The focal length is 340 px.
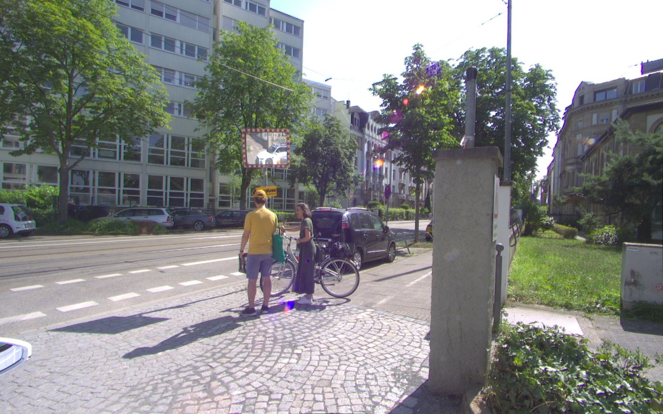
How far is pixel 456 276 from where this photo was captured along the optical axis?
8.29 meters

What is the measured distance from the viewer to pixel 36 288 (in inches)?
243

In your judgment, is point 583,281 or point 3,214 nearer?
point 583,281

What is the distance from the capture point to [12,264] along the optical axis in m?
8.22

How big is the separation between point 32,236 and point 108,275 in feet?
37.8

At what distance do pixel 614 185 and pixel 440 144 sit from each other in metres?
8.01

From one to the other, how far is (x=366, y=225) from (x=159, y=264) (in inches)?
221

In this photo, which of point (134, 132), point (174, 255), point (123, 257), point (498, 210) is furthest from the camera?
point (134, 132)

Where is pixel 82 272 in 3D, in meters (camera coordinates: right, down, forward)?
(-5.60, 1.27, 7.60)

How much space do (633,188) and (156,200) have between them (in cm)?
3359

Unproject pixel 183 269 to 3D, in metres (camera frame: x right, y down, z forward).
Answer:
(-3.69, 1.35, 8.43)

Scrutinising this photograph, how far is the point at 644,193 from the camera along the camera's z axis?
14717mm

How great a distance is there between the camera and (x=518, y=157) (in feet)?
84.0

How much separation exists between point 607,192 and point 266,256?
56.0ft

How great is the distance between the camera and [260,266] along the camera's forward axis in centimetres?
499

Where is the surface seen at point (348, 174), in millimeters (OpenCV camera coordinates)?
(1880, -4246, 38524)

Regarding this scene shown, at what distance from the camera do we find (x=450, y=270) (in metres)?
9.09

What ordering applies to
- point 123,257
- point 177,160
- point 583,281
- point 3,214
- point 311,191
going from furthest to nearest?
point 311,191
point 177,160
point 3,214
point 123,257
point 583,281

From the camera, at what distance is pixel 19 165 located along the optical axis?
92.6 feet

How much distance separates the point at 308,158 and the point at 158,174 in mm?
14594

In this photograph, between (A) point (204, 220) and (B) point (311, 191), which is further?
(B) point (311, 191)

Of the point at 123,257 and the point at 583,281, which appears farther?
the point at 123,257

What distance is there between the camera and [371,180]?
6481 centimetres
